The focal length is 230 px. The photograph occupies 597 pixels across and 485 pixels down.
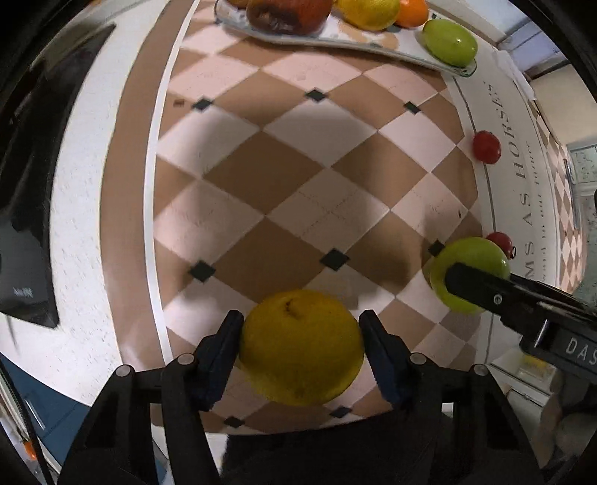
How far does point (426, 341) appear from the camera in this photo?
6.29 inches

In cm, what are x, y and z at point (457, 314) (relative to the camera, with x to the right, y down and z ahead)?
(14.0, 5.4, 16.4)

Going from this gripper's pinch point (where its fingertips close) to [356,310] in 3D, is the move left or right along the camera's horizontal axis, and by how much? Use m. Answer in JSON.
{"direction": "right", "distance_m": 0.039}

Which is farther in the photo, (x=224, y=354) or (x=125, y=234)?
(x=125, y=234)

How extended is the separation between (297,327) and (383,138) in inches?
5.74

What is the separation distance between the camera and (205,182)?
13.6 cm

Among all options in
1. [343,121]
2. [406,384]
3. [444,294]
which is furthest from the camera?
[343,121]

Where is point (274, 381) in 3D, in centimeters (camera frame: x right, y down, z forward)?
(-1.1, 5.7, 9.1)

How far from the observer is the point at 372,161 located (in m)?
0.15

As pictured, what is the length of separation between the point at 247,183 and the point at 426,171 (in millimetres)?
137

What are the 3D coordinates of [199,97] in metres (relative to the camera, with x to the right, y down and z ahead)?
(-0.077, -0.119, 0.132)

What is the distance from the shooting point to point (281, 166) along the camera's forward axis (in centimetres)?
14.2

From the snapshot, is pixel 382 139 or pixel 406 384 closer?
pixel 406 384

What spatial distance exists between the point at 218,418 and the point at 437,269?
0.646 ft

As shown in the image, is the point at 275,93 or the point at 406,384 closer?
the point at 406,384

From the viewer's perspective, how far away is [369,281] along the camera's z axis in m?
0.15

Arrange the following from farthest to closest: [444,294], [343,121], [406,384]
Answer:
[343,121], [444,294], [406,384]

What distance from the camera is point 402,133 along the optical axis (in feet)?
0.50

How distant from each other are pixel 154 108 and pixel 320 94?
132mm

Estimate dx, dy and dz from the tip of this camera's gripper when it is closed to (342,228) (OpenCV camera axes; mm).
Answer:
(28, -51, 17)

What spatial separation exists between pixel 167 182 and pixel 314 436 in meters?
0.23

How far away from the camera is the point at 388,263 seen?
15.3cm

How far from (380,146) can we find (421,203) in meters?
0.05

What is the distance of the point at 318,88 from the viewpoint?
14.3 cm

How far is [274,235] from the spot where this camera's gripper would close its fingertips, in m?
0.05

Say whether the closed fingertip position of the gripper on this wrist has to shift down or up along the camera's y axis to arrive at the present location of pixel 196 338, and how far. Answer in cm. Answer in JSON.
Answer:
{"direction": "down", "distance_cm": 2.3}

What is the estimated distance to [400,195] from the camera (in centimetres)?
15.3
